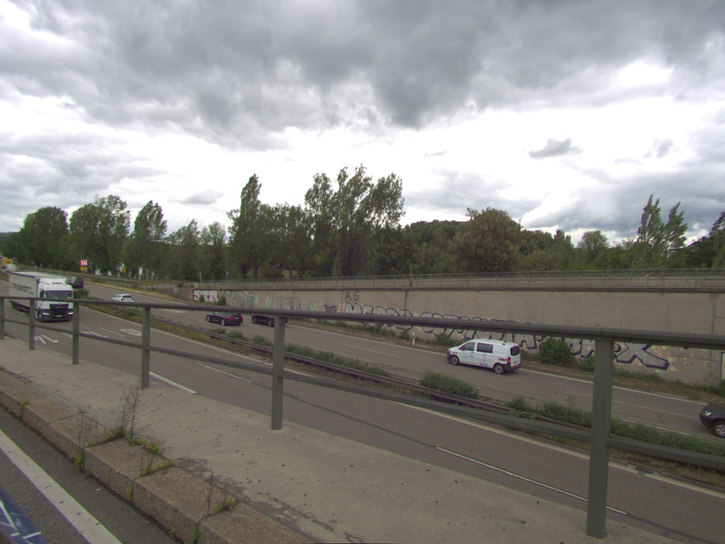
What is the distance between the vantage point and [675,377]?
2794cm

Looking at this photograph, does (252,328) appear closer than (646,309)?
No

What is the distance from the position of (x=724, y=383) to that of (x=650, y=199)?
18276 millimetres

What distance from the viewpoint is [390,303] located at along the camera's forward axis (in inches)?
1658

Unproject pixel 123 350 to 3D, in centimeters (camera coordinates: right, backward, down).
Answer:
(-1688, -3149, 536)

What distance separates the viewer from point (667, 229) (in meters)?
43.4

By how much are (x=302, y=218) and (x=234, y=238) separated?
1150cm

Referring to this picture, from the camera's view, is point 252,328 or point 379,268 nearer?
point 252,328

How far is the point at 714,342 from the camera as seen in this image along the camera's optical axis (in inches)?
1054

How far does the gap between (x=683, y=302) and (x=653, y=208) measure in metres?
13.7

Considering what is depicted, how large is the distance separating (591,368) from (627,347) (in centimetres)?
256

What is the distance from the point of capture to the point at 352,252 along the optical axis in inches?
2812

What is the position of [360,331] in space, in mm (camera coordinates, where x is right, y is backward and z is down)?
(-166, -44187, 5636)

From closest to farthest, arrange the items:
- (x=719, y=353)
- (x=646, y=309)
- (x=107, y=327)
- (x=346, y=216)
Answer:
(x=719, y=353), (x=646, y=309), (x=107, y=327), (x=346, y=216)

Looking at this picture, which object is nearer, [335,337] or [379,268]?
[335,337]

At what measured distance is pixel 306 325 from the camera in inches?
1895

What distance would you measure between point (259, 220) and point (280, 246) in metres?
5.93

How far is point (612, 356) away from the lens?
99.0ft

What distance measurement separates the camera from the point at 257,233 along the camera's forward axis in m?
64.9

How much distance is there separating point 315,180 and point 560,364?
45078 mm

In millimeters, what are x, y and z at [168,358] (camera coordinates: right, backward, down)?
(-12809, -29576, 5558)

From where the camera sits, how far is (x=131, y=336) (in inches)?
1461

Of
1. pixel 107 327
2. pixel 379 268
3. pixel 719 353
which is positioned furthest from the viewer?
pixel 379 268
